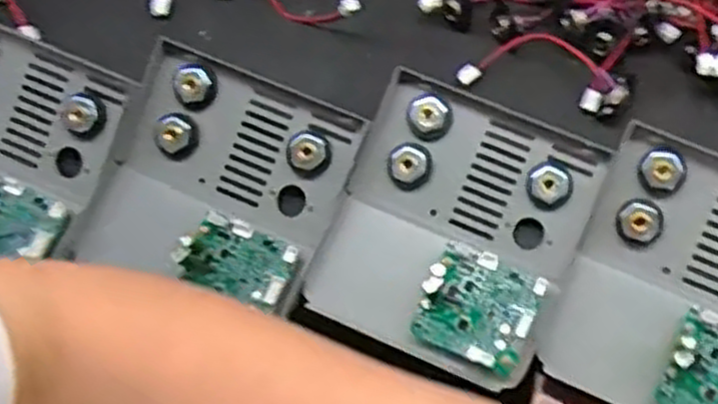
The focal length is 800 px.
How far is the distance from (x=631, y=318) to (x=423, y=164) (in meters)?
0.169

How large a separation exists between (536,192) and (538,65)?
0.494 ft

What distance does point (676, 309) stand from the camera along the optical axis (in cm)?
49.3

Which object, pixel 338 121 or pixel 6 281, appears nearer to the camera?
pixel 6 281

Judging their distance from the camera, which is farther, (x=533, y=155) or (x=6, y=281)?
(x=533, y=155)

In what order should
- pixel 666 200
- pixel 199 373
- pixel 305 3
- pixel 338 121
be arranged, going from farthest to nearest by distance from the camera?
pixel 305 3 > pixel 338 121 > pixel 666 200 > pixel 199 373

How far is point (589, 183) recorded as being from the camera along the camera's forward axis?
0.507 meters

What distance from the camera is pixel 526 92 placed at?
2.087 feet

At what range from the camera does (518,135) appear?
527 mm

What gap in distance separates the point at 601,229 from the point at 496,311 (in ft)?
0.287

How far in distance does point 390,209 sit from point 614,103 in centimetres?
17.5

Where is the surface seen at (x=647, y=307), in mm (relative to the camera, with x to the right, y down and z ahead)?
(185, 68, 496)

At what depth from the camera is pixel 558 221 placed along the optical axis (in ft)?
1.686

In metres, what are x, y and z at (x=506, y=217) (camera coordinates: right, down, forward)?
(0.097, 0.010, 0.524)

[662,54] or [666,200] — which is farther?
[662,54]

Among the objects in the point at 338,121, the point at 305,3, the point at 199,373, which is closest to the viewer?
the point at 199,373

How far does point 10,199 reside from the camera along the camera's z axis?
1.900 ft

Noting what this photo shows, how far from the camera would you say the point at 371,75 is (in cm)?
61.5

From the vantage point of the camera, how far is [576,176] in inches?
20.08

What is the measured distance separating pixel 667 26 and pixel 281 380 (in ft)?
1.395

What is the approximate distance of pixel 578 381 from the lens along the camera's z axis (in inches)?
19.61

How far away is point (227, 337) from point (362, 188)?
26.0 centimetres

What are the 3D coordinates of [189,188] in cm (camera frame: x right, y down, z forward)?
(-11.4, -0.9, 57.6)
